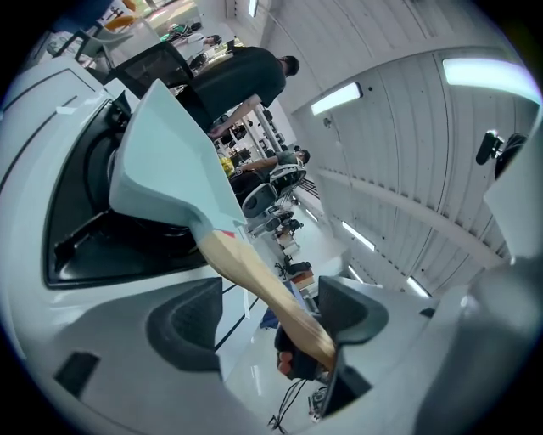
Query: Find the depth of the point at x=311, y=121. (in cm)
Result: 262.1 cm
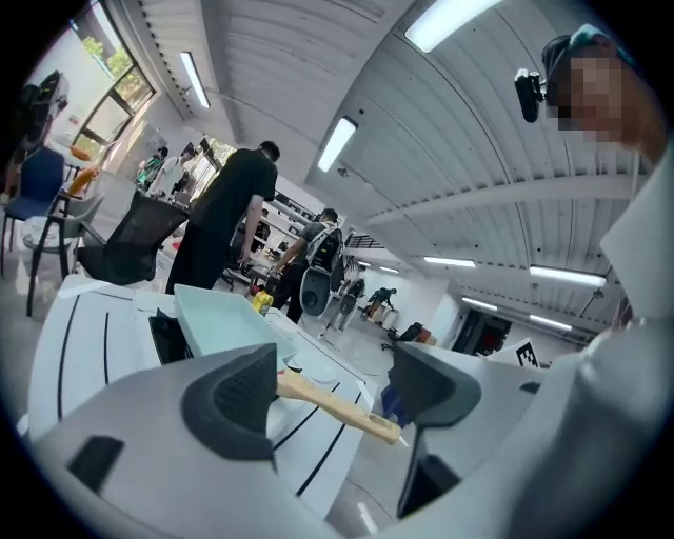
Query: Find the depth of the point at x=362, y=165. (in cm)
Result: 231.3 cm
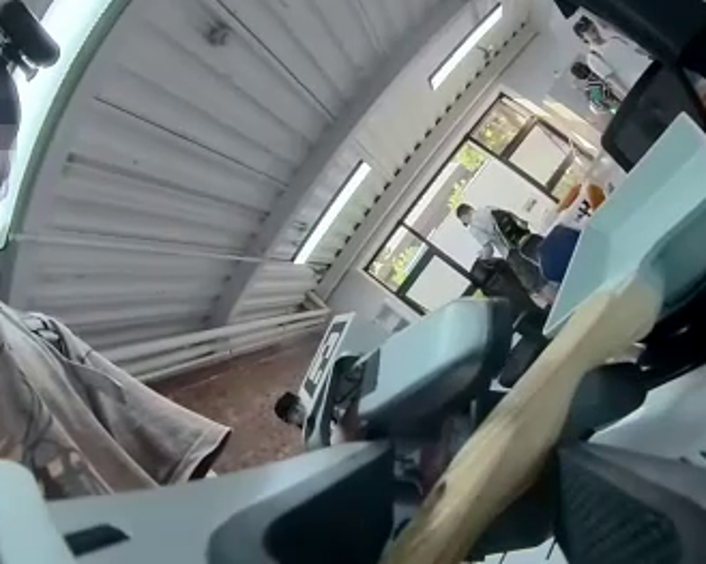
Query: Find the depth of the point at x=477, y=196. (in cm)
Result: 393.3 cm
